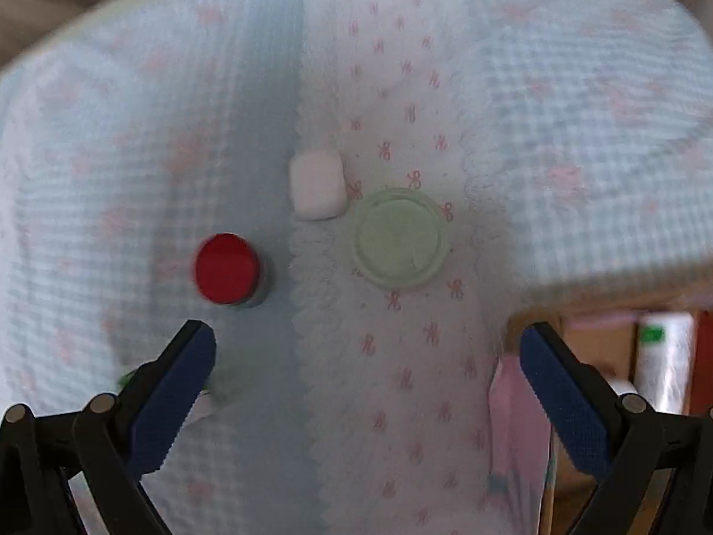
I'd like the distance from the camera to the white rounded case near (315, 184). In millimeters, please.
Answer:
Somewhere near 286 mm.
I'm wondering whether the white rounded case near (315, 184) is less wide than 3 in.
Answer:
yes
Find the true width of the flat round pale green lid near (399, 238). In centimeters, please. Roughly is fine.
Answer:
About 6 cm.
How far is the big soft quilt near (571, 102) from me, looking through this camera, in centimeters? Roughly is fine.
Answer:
The big soft quilt near (571, 102) sits about 29 cm away.
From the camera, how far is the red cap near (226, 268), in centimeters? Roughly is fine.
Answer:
It's about 25 cm away.
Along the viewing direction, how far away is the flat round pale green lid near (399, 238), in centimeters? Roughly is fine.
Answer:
25 cm or so.
